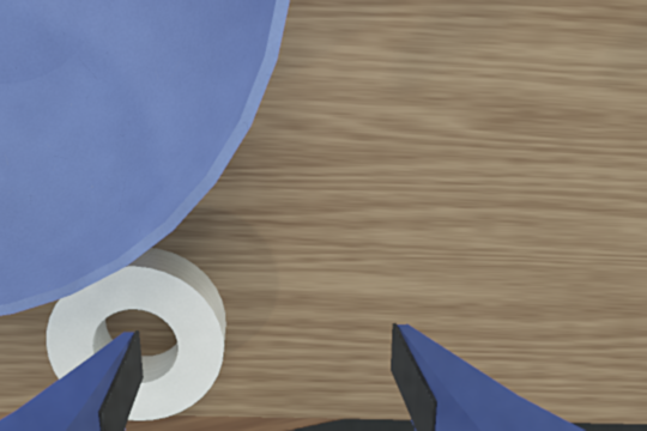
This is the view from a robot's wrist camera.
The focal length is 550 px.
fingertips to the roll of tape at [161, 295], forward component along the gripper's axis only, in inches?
About 2.1 in.
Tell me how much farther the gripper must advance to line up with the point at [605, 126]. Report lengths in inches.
About 2.8 in.
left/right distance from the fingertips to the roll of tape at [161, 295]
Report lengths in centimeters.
3.8 cm to the left.
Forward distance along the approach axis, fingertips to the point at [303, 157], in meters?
About 0.070 m.
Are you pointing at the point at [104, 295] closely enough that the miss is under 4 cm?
No.
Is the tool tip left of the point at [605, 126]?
Yes.
